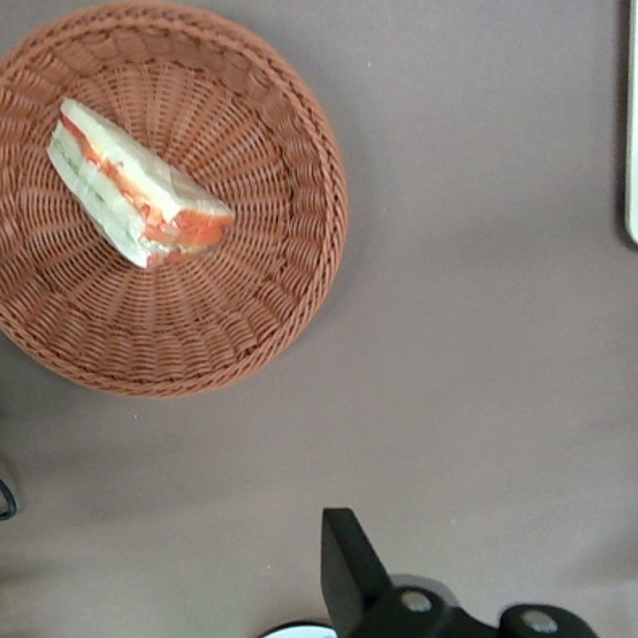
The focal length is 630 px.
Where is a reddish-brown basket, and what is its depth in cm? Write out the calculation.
Pixel: (186, 79)
Edge pixels: (147, 2), (147, 394)
Size in the image = 394 − 2 = 392 px
True size ≈ 29.1 cm
Depth = focal length × true size / size in the image = 630 × 29.1 / 392 = 46.8 cm
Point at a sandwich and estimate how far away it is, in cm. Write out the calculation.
Pixel: (154, 214)
Edge pixels: (52, 138), (203, 251)
Size in the image = √((203 − 52)² + (251 − 138)²) = 189 px
True size ≈ 14.1 cm
Depth = focal length × true size / size in the image = 630 × 14.1 / 189 = 47.0 cm
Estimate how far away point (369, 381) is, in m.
0.554
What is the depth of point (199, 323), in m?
0.523
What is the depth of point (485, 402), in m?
0.560
